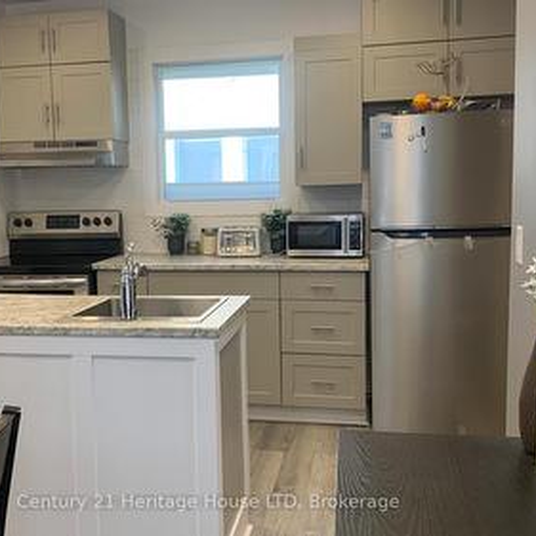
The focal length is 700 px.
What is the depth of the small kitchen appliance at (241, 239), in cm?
431.6
